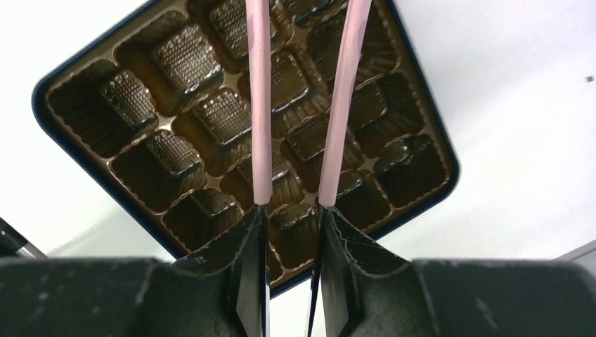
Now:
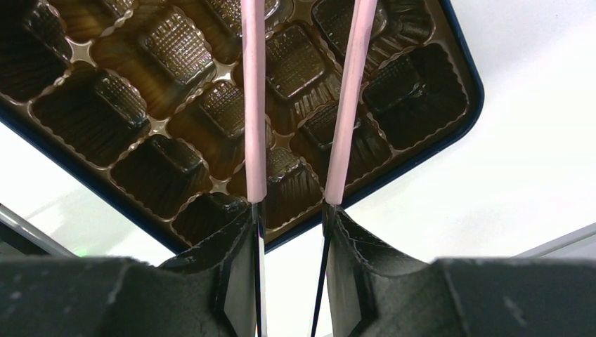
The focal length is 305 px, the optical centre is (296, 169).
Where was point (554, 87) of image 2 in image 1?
[504, 161]
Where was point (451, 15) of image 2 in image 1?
[437, 116]
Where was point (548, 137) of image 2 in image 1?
[502, 198]
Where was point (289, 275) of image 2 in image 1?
[288, 313]
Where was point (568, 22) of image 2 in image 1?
[510, 117]
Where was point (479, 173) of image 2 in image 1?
[451, 225]
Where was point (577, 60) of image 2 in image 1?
[518, 143]
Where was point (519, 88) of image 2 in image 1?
[479, 160]
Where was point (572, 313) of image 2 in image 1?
on the gripper
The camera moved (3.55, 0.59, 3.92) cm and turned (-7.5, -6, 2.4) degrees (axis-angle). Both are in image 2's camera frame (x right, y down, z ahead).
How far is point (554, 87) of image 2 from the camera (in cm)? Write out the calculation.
Match in image 1: (504, 161)
Lens distortion: small
Without the rotation = (504, 161) rotated by (7.5, 6, -2.4) degrees = (557, 108)
Disparity in y = 108 - 87 = 21 px
Pixels from centre = 108 - 169 = -61 px
Depth = (focal length * move down - pixels from centre * move ahead) / disparity = (305 * 0.59 - (-61) * 3.92) / 21 = (179.95 - (-239.12)) / 21 = 419.07 / 21 = 20.0 cm
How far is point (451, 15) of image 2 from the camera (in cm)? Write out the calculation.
Match in image 1: (437, 116)
Lens distortion: small
Without the rotation = (437, 116) rotated by (7.5, 6, -2.4) degrees = (480, 62)
Disparity in y = 62 - 15 = 47 px
Pixels from centre = 62 - 169 = -107 px
Depth = (focal length * move down - pixels from centre * move ahead) / disparity = (305 * 0.59 - (-107) * 3.92) / 47 = (179.95 - (-419.44)) / 47 = 599.39 / 47 = 12.8 cm
